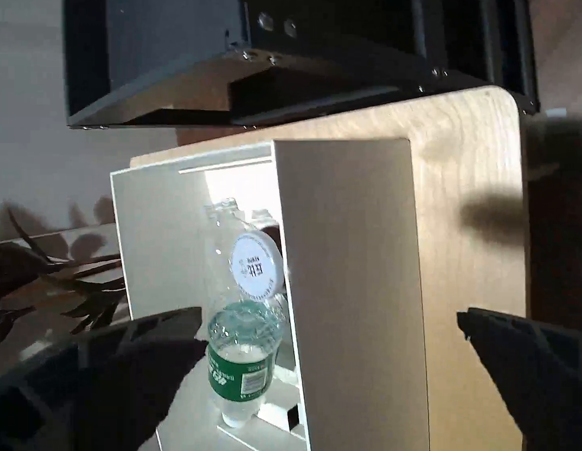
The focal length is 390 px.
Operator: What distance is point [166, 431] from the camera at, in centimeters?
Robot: 38.2 centimeters or so.
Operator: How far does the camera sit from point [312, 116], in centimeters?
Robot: The depth is 53.8 centimeters.
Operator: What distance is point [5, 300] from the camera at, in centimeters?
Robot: Looks like 121.8 centimeters.
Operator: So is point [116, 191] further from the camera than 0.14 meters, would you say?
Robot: yes
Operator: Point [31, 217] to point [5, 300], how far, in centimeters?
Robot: Roughly 47.3 centimeters in a straight line.
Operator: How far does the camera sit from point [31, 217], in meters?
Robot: I'd say 1.581 meters.
